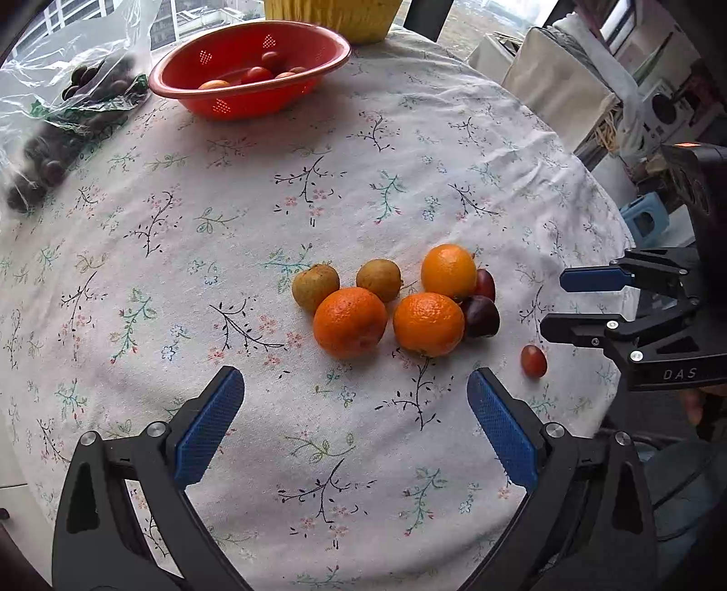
Does the left side of the frame lie nearer to the cloth located at (175, 241) than the right side does?
yes
If you numbered the dark red grape located at (480, 310) and the orange located at (349, 321) from left to right, which would get number 1: the dark red grape located at (480, 310) or the orange located at (349, 321)?
the orange
Suppose something hits the dark red grape located at (480, 310) on the side opposite the orange located at (349, 321). Does the dark red grape located at (480, 310) move right or left in the image?
left
